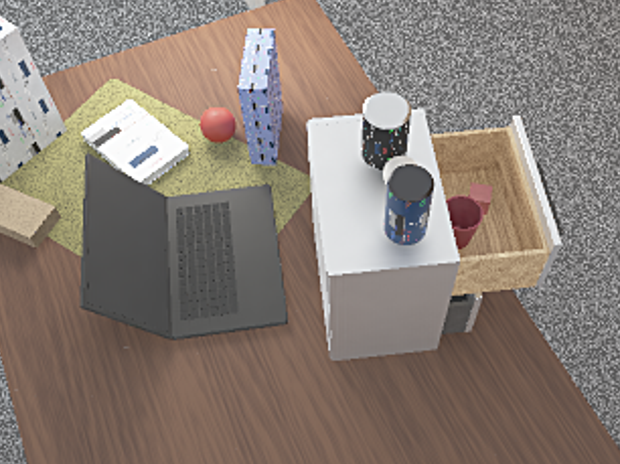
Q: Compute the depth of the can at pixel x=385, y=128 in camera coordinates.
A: 3.6 feet.
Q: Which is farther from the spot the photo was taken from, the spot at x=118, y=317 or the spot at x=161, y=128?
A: The spot at x=161, y=128.
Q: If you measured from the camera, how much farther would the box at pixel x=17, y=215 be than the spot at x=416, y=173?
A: 1.6 feet.
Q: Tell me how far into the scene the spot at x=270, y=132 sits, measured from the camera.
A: 5.0 feet.
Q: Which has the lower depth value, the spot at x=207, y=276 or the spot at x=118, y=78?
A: The spot at x=207, y=276.
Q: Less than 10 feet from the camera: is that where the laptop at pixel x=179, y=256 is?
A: Yes.
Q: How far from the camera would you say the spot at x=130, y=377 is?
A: 4.5 feet.
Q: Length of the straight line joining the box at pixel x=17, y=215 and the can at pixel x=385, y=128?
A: 2.7 feet.
